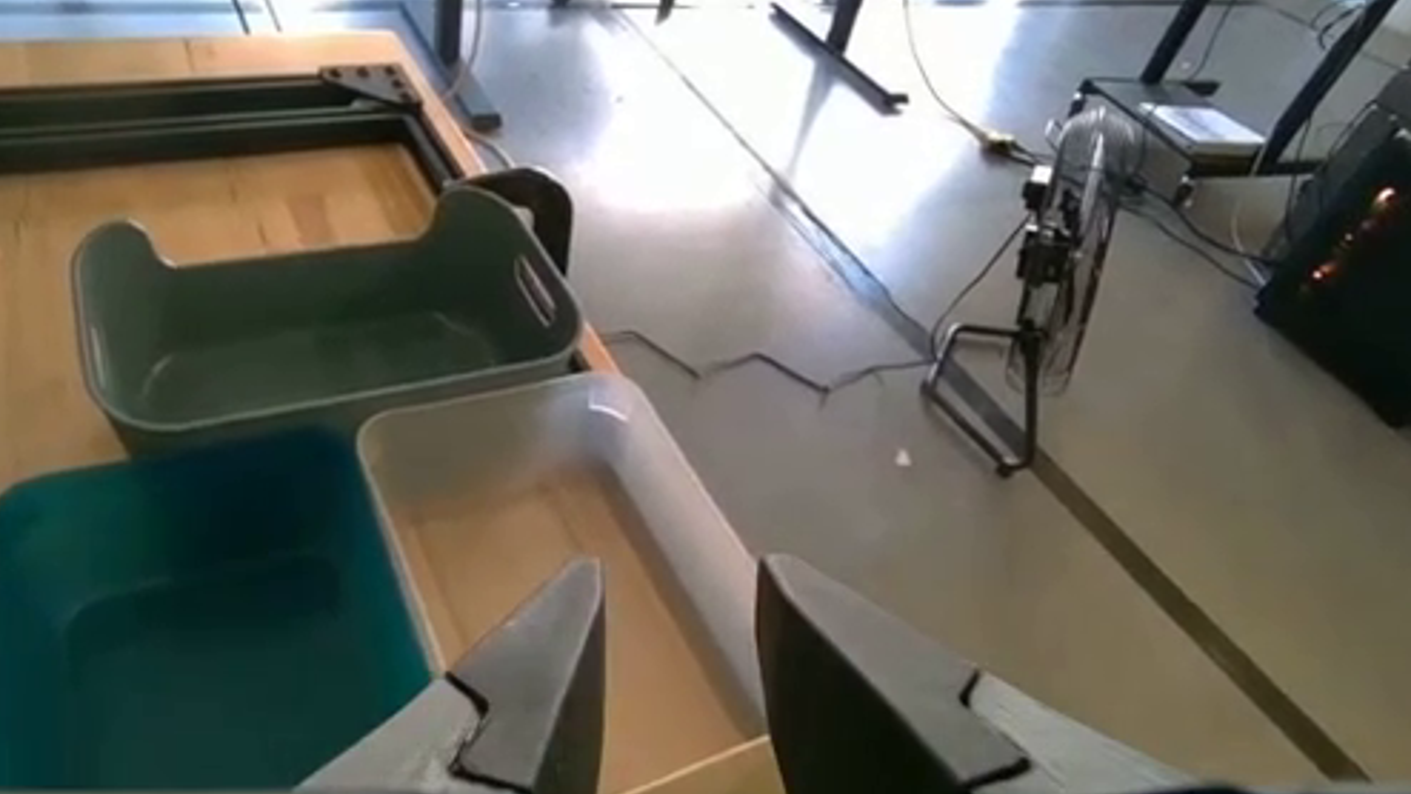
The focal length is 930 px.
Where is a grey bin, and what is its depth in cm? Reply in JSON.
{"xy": [318, 332], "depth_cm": 49.2}
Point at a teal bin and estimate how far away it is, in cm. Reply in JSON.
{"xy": [189, 618], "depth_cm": 37.1}
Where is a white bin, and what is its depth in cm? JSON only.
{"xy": [564, 535], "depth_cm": 42.9}
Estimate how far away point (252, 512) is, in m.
0.378
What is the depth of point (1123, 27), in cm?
402.5
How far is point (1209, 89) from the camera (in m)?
3.261
